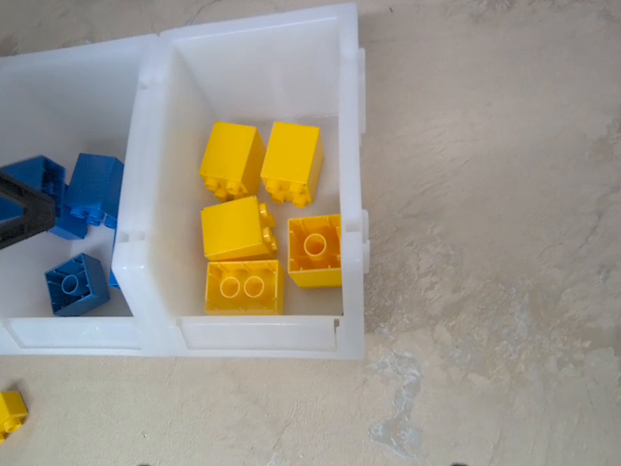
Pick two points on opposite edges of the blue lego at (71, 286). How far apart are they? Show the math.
True size ≈ 3.9 cm
Edge pixels: (48, 292), (104, 278)
Size in the image = √((104 − 48)² + (292 − 278)²) = 58 px
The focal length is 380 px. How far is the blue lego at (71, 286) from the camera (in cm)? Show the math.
Depth = focal length × true size / size in the image = 380 × 3.9 / 58 = 25.6 cm
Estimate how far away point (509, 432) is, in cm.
21.6
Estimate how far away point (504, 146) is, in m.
0.26
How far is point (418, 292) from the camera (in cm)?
24.3
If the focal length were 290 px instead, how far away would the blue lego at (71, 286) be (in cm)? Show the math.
Depth = focal length × true size / size in the image = 290 × 3.9 / 58 = 19.5 cm
